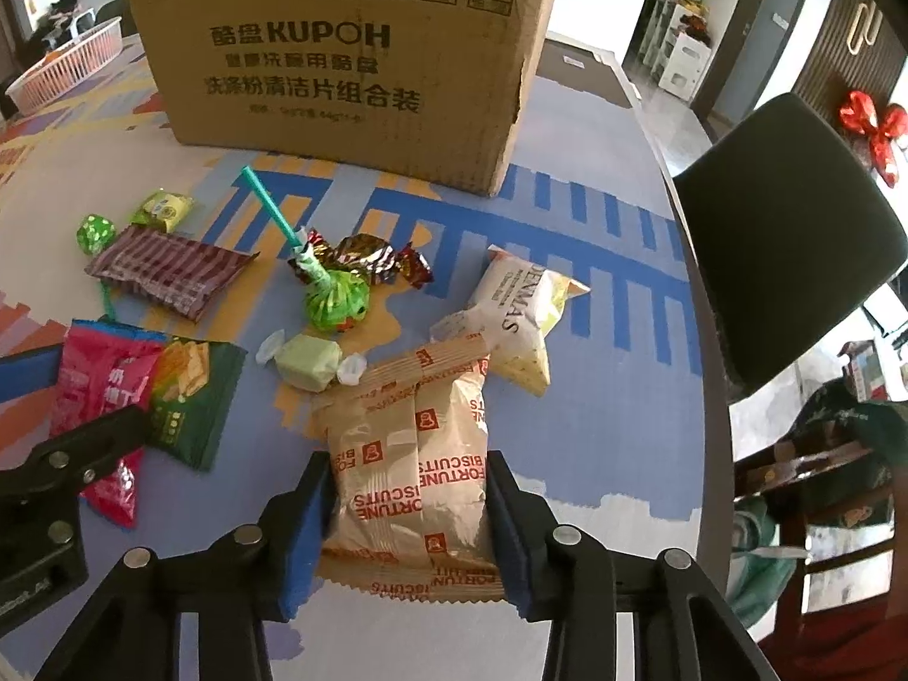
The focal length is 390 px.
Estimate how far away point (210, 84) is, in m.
0.17
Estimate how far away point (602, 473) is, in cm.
13.9
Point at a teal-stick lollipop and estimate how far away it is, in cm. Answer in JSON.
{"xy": [335, 295], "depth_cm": 14.3}
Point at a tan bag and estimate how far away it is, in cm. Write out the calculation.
Location: (406, 432)
Endpoints: (335, 476), (485, 467)
Size in pixels = sqrt((485 - 335)^2 + (476 - 467)^2) = 150 px
True size: about 4.0 cm
Distance = focal length * true size / size in pixels = 390 * 4.0 / 150 = 10.4 cm
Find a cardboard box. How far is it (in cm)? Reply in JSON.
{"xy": [377, 43], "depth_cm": 13.0}
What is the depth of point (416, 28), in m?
0.12
